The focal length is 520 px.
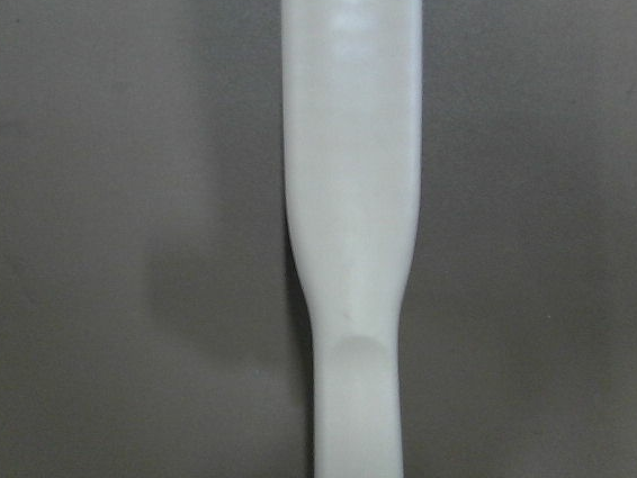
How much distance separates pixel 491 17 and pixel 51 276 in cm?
20.4

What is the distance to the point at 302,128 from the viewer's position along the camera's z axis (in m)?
0.16

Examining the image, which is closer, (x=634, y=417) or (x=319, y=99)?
(x=319, y=99)

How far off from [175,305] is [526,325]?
14.2cm

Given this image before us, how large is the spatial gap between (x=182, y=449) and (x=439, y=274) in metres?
0.13

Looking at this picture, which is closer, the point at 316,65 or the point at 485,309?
the point at 316,65

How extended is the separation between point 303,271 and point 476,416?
0.10m

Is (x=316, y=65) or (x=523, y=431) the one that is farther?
(x=523, y=431)

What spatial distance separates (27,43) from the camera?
0.21 metres

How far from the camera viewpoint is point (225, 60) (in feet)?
0.67

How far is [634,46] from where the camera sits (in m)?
0.20

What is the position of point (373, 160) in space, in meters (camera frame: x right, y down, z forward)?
(0.017, -0.024, 0.158)

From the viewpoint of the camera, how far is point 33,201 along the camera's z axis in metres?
0.21

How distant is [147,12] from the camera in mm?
204

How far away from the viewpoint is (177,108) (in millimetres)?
207

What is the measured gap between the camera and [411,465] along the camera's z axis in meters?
0.22

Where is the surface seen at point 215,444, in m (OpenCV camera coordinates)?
(-0.043, 0.086, 0.218)

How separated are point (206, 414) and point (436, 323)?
0.335 feet

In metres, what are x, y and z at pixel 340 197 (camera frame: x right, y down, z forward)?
(0.007, -0.013, 0.158)

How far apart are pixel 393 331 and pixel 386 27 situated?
0.306ft

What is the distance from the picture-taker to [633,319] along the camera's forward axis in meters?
0.21
